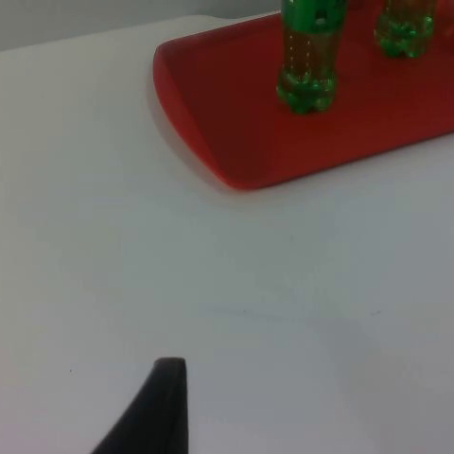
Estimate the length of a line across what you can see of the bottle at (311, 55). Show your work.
True size ≈ 5.0 cm
Endpoints: (284, 54), (336, 57)
Size in pixels = √((336 - 284)² + (57 - 54)²) = 52 px
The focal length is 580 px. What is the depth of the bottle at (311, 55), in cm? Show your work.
Depth = focal length · true size / size in pixels = 580 · 5.0 / 52 = 55.8 cm
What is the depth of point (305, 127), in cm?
59.0
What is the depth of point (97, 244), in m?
0.510
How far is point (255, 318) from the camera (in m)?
0.456
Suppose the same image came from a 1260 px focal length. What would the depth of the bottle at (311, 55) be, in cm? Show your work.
Depth = focal length · true size / size in pixels = 1260 · 5.0 / 52 = 121.2 cm
